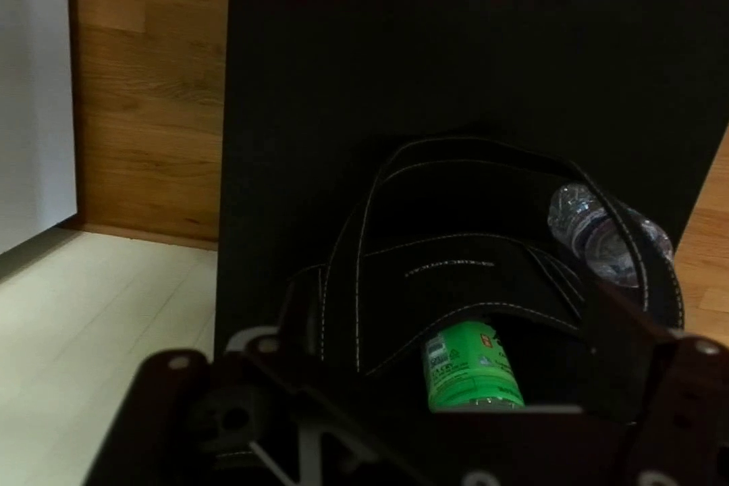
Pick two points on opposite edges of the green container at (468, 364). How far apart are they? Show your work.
Actual span ≈ 6.4 cm
Edge pixels: (424, 373), (509, 362)
Apparent span = √((509 − 424)² + (373 − 362)²) = 86 px
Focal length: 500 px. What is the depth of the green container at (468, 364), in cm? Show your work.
Depth = focal length × actual span ÷ apparent span = 500 × 6.4 ÷ 86 = 37.2 cm
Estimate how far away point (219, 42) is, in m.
0.944
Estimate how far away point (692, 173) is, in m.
0.554
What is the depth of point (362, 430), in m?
0.082
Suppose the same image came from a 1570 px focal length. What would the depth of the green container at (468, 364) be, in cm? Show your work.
Depth = focal length × actual span ÷ apparent span = 1570 × 6.4 ÷ 86 = 116.8 cm
